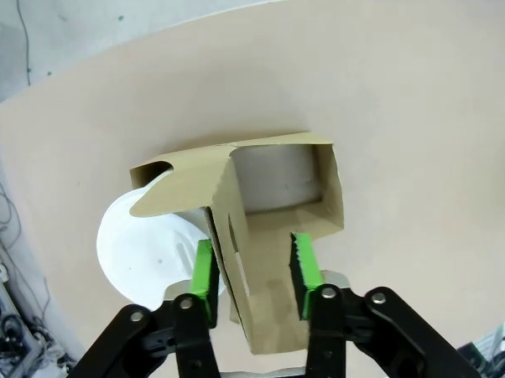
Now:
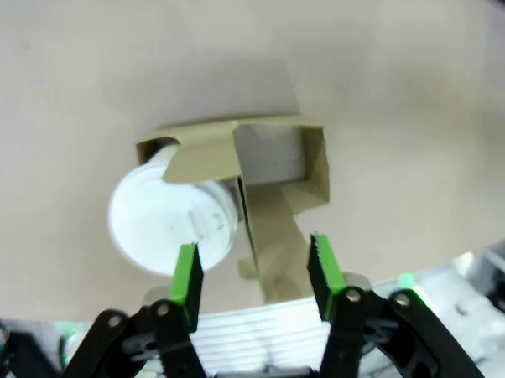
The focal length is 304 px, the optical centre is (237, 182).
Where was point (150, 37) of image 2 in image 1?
[371, 158]
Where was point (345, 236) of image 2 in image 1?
[488, 294]
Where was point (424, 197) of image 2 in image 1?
out of view
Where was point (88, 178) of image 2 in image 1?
hidden
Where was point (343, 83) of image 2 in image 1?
[500, 179]
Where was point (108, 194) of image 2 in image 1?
hidden
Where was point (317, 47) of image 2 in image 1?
[487, 153]
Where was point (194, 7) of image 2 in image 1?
[406, 125]
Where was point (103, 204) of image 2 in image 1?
hidden
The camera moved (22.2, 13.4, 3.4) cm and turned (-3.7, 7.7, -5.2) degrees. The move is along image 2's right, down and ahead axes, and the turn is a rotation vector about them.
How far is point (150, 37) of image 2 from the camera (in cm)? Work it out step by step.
Match in image 1: (371, 158)
Lens distortion: too large to triangulate
Depth by eye: about 32.5 cm
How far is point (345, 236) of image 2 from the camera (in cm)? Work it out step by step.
Match in image 1: (488, 294)
Lens distortion: too large to triangulate
Depth by eye: about 42.4 cm
